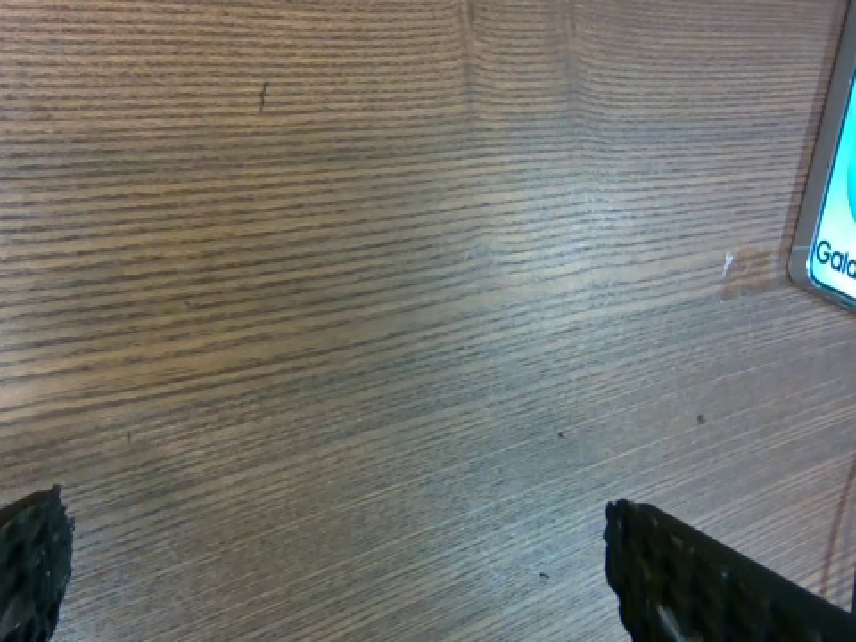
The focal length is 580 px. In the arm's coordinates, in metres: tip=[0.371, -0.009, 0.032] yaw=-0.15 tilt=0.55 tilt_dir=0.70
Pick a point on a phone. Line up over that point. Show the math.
Phone: pixel (855, 255)
Where the gripper would land: (270, 453)
Error right in the image: about 0.230 m
Error up in the image: about 0.055 m
Image right, in the arm's axes = (cos(yaw), sin(yaw)) = (cos(-0.15), sin(-0.15)) = (0.989, -0.149)
Image up, in the arm's axes = (-sin(yaw), cos(yaw)) = (0.149, 0.989)
Move = error right * image right + error up * image up = 0.230 * (0.989, -0.149) + 0.055 * (0.149, 0.989) = (0.236, 0.020) m
New position = tip + move = (0.371, -0.009) + (0.236, 0.020) = (0.607, 0.011) m
Distance to move = sqrt(0.236^2 + 0.020^2) = 0.237 m
Lined up before moving (within 0.02 m)? 0.237 >= 0.02, so no
